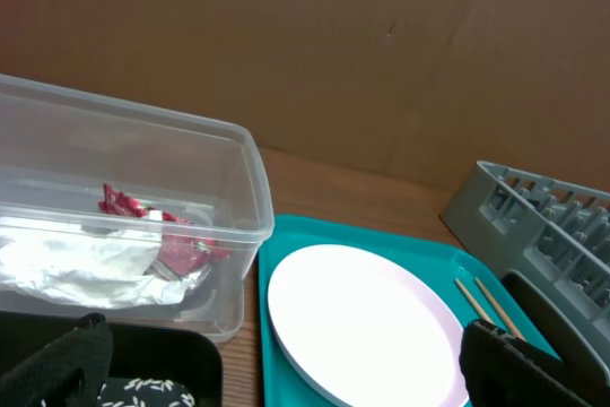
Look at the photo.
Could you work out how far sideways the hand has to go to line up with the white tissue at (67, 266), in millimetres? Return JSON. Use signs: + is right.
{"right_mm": -149}

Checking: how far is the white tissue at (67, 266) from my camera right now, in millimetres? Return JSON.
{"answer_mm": 247}

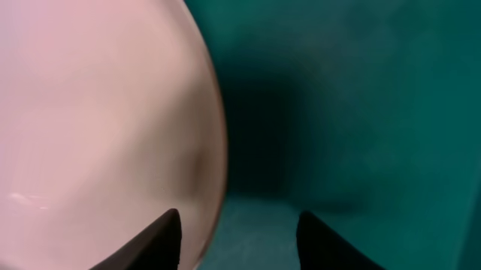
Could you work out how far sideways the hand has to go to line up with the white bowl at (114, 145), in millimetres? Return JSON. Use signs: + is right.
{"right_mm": -56}

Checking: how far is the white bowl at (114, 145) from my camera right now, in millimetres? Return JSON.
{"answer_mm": 109}

